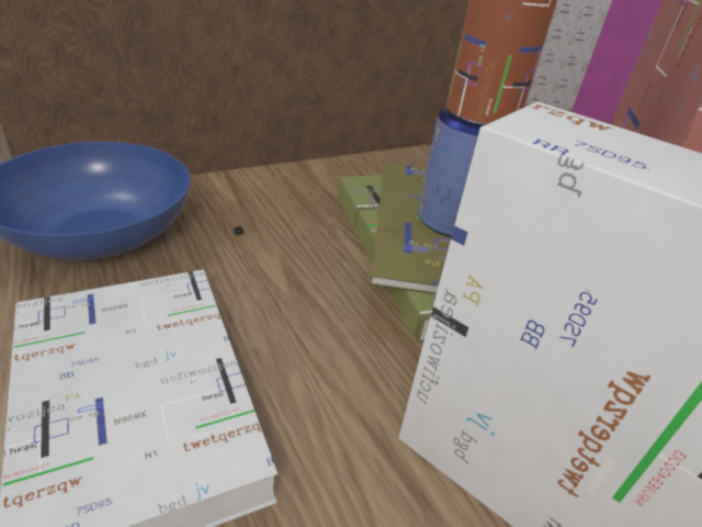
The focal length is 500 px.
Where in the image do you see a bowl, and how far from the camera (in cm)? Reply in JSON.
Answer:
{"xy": [89, 199], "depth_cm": 52.9}

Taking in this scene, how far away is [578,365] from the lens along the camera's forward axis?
0.745 feet

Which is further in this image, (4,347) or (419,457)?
(4,347)

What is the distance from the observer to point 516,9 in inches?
14.54

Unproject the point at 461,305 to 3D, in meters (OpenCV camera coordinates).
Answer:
(0.057, 0.022, 0.258)

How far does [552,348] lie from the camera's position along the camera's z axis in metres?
0.23

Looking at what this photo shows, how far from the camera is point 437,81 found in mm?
1124

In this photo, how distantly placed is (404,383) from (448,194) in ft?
0.59

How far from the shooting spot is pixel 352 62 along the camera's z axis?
3.279 feet

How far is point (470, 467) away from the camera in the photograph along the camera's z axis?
305 millimetres

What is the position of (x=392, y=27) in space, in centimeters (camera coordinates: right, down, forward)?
(8.2, -46.7, 99.8)

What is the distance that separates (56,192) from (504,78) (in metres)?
0.45

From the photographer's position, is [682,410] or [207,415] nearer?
[682,410]

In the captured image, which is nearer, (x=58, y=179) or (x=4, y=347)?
(x=4, y=347)

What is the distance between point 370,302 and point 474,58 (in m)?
0.22

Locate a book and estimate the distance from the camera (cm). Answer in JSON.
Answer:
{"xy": [129, 412], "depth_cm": 30.1}

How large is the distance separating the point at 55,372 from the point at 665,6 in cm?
59.4

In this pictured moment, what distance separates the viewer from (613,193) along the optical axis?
0.19 m

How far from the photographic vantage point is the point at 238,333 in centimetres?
40.6
